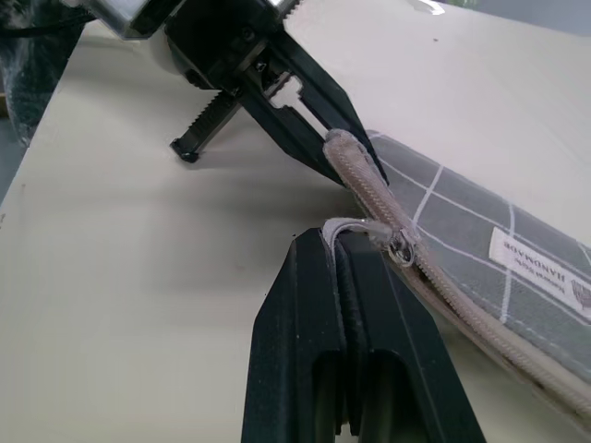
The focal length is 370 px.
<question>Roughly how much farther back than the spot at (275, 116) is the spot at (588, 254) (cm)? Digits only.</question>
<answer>3</answer>
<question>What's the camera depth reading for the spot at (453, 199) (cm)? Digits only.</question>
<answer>17</answer>
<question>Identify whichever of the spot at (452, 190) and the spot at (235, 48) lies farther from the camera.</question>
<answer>spot at (452, 190)</answer>
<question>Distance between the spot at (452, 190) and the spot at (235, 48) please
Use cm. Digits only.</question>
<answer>12</answer>
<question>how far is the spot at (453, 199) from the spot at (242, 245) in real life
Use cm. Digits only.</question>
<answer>10</answer>
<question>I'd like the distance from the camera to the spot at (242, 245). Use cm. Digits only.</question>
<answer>15</answer>
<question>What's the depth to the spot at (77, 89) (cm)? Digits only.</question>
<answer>20</answer>
